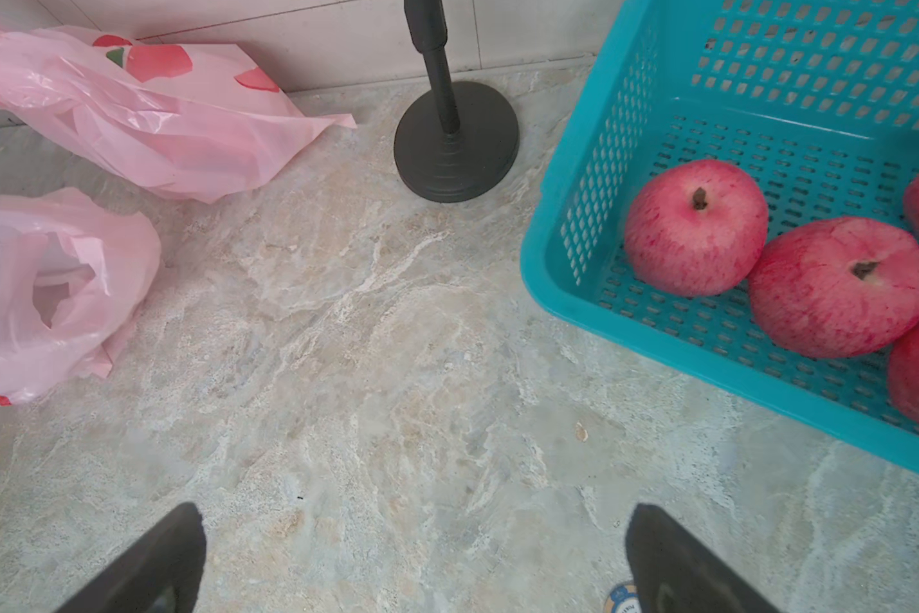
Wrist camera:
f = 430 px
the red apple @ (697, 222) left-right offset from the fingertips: 0.164 meters right
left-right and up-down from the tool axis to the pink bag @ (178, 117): 0.191 meters left; 0.035 meters up
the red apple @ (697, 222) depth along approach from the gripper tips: 0.179 meters
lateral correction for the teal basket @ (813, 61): 0.269 meters right
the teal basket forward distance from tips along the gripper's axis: 0.264 meters
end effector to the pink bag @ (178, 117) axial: 0.291 meters
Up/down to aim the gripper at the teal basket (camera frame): up
